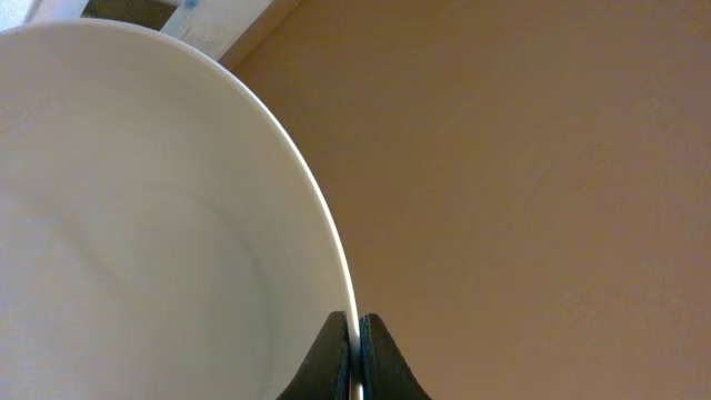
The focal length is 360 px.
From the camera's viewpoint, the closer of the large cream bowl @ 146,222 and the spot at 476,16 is the large cream bowl @ 146,222.
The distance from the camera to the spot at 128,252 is 13.4 cm.
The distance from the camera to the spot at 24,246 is 13.2 cm.
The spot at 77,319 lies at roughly 13.1 cm from the camera.
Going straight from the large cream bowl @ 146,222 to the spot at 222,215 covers 3.0 cm.
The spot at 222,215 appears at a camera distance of 13.3 cm.
